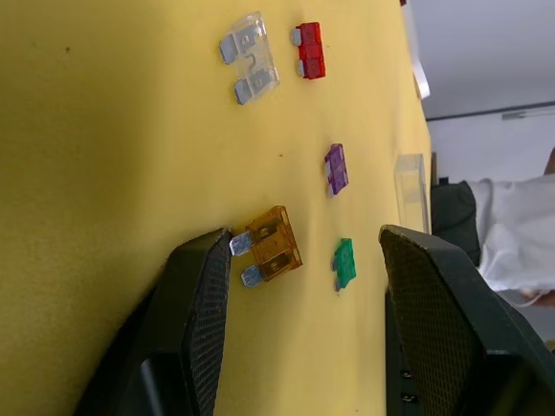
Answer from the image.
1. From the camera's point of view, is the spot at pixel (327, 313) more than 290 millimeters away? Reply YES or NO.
NO.
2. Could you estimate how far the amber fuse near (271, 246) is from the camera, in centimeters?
10.1 centimeters.
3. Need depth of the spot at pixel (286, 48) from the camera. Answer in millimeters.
129 millimeters.
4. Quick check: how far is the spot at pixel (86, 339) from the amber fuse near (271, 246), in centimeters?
5.1 centimeters.
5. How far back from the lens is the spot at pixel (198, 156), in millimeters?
86 millimeters.
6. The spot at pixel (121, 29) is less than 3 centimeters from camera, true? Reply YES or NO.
NO.
